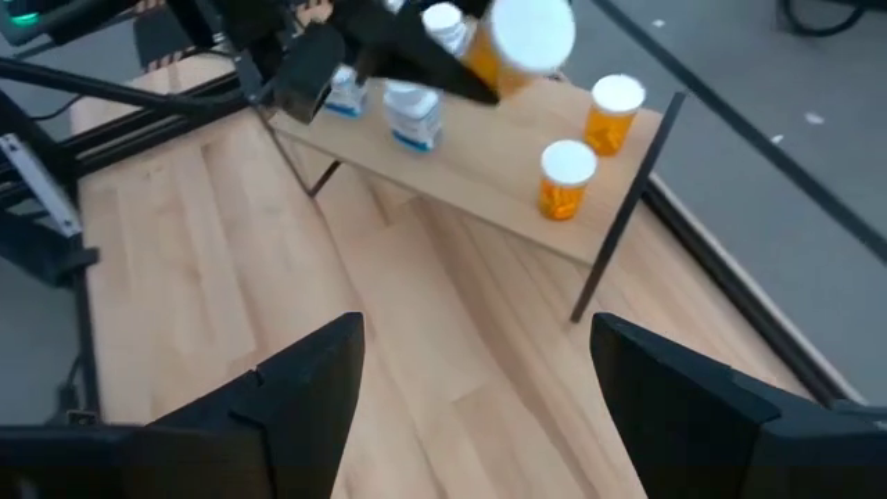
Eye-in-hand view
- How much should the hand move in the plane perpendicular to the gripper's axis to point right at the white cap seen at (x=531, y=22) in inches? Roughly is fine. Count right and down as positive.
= (1, -3)
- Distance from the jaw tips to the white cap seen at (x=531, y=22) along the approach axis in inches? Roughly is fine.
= 6
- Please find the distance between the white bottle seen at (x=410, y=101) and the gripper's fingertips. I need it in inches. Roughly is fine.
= 14
